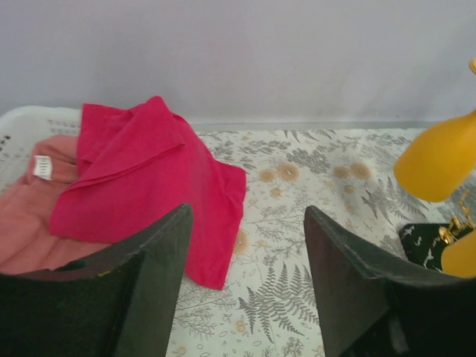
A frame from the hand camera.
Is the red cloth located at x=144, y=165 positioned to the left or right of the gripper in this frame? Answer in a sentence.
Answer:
Horizontally, the red cloth located at x=144, y=165 is offset from the gripper to the left.
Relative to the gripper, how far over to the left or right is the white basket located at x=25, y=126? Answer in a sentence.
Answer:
The left/right gap between the gripper fingers and the white basket located at x=25, y=126 measures 32.4 centimeters to the left.
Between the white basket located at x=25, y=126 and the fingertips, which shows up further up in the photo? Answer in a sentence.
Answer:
In the photo, the white basket located at x=25, y=126 appears further up.
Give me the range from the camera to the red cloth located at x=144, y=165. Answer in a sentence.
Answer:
The red cloth located at x=144, y=165 sits 39.7 centimeters from the camera.
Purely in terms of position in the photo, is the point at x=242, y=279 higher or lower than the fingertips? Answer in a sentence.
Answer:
The point at x=242, y=279 is lower in the photo.
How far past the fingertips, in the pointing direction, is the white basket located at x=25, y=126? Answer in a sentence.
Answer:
Counting only the direction the gripper points, the white basket located at x=25, y=126 is ahead of the jaw tips by 25.1 centimeters.
